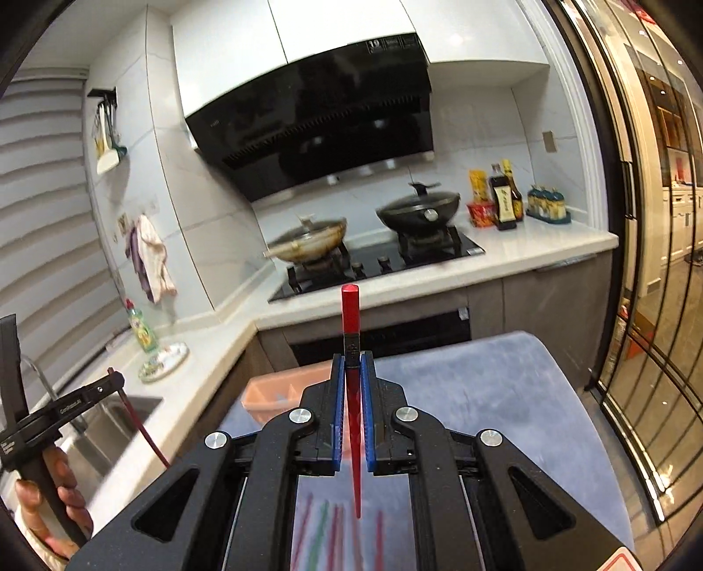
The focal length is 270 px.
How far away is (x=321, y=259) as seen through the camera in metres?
1.06

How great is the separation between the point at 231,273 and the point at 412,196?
0.76 metres

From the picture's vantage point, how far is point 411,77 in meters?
0.69

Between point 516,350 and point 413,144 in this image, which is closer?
point 516,350

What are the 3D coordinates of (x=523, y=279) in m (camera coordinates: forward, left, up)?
(0.718, -0.519, 0.050)

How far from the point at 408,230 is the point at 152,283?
0.92 meters

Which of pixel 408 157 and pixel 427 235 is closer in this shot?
pixel 427 235

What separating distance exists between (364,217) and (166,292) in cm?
92.4

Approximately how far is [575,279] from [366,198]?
0.95 metres

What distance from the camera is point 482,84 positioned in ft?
2.88

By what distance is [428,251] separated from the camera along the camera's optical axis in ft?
3.05

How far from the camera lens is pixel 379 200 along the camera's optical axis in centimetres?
122.0

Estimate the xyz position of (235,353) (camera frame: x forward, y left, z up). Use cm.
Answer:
(71.2, 33.4, -16.4)

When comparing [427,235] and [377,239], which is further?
[377,239]

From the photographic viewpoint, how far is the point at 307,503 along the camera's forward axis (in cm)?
30.3

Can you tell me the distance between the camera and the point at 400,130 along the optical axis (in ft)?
3.14

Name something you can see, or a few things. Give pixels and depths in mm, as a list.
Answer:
- bright red chopstick (351, 324): 134 mm

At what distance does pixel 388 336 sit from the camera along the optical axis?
84.2cm
